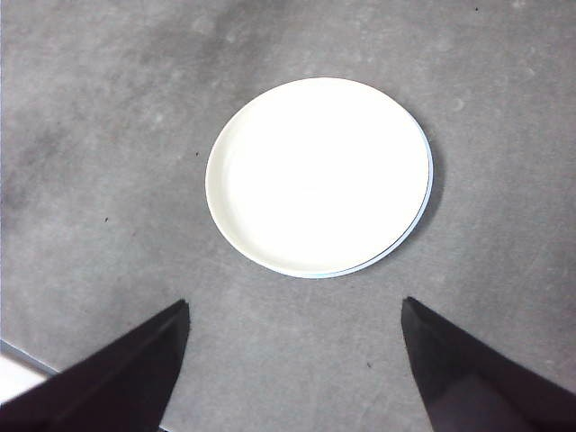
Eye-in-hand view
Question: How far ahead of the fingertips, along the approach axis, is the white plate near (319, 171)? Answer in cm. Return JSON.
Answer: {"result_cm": 28.8}

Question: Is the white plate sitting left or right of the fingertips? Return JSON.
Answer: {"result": "right"}

